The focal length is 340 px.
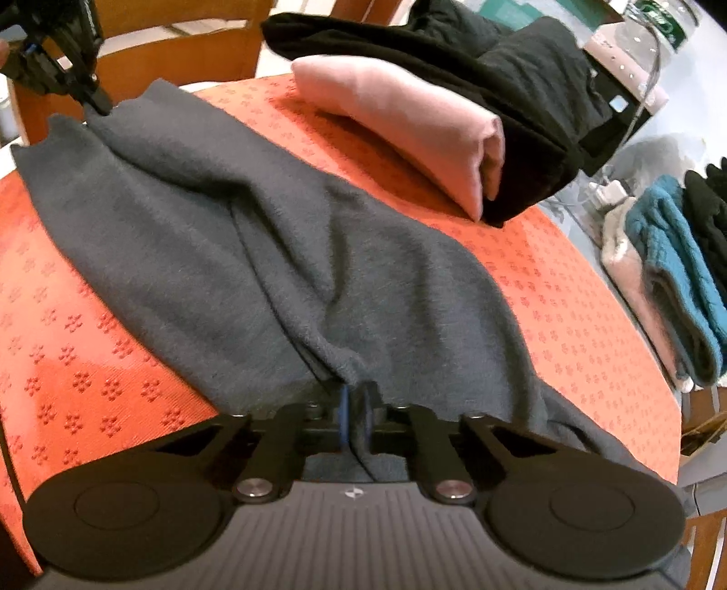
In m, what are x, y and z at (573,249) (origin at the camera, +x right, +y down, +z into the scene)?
(0.294, -0.081, 0.388)

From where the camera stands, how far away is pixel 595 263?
0.41m

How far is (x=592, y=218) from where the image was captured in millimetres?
512

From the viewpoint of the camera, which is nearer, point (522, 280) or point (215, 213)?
point (215, 213)

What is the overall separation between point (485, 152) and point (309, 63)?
16.6 centimetres

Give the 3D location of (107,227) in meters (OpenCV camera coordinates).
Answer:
(-0.145, -0.048, 0.153)

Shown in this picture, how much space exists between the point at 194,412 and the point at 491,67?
381mm

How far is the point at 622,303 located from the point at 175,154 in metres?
0.57

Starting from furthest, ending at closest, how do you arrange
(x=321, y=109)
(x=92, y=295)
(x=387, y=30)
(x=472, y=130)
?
(x=321, y=109) > (x=387, y=30) > (x=472, y=130) > (x=92, y=295)

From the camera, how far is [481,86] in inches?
8.25

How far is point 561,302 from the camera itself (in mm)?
310

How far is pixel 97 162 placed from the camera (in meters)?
0.16

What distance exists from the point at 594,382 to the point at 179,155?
15.77 inches

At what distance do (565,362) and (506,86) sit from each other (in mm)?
246

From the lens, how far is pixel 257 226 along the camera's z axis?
171 mm

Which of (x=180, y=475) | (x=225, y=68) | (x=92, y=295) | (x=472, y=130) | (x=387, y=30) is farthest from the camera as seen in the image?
(x=225, y=68)

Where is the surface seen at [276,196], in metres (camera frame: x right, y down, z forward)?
(-0.043, -0.060, 0.171)

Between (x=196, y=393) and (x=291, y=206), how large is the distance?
0.11 metres

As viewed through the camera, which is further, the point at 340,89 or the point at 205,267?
the point at 340,89

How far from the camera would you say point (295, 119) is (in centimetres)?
28.1

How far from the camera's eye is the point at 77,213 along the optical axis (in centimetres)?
14.9

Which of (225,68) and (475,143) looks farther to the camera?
(225,68)

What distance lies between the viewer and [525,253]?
12.66 inches
